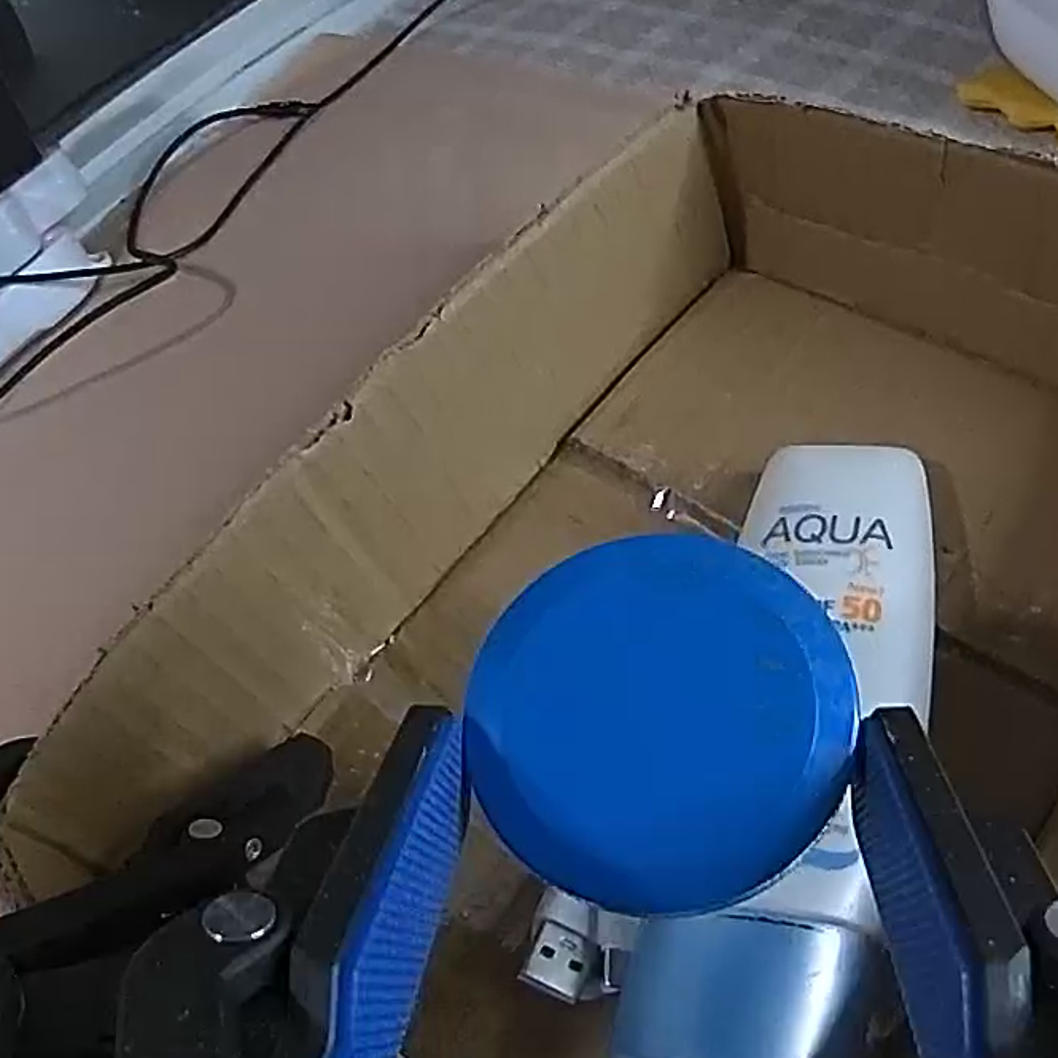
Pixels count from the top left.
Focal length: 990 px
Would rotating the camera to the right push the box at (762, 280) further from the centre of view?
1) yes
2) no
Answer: 2) no
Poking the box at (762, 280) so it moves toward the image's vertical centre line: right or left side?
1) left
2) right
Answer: 2) right
